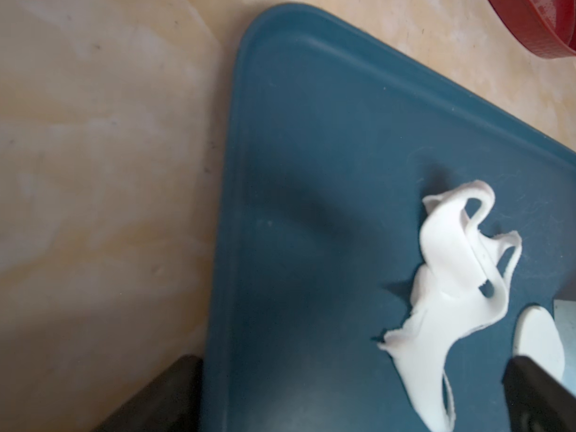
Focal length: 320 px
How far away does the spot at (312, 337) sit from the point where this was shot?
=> 12.0 centimeters
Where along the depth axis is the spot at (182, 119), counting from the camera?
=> 10.9 centimeters
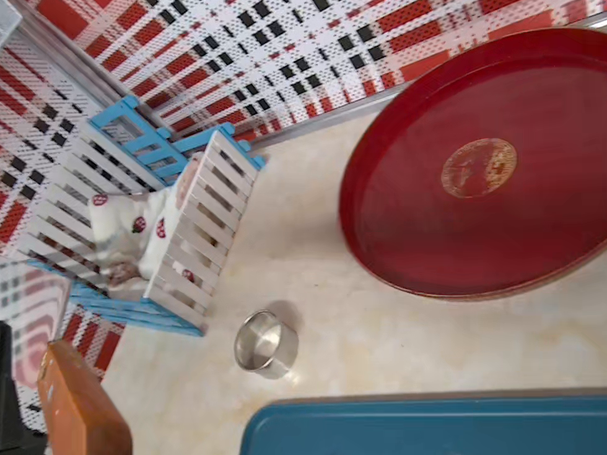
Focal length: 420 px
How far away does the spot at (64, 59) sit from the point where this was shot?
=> 70.7 centimeters
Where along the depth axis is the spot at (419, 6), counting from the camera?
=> 57.0 centimeters
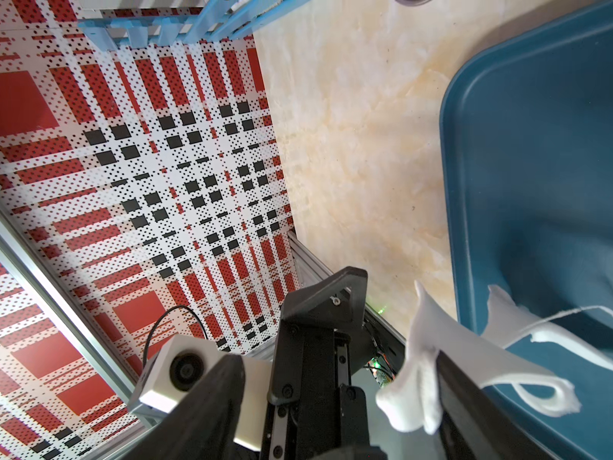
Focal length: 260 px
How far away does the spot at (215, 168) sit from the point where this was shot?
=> 51.4 centimeters
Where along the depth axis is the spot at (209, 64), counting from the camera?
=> 45.3 centimeters
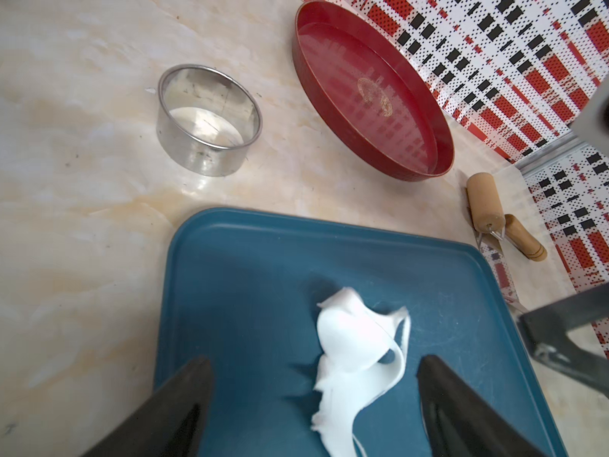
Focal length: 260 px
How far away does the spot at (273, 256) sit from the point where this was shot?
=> 19.0 centimeters
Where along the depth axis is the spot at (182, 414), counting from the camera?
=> 8.3 centimeters
